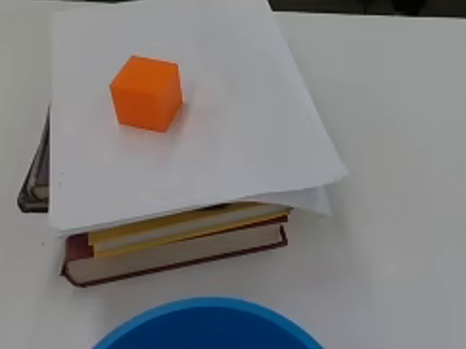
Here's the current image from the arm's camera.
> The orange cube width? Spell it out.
Six centimetres.
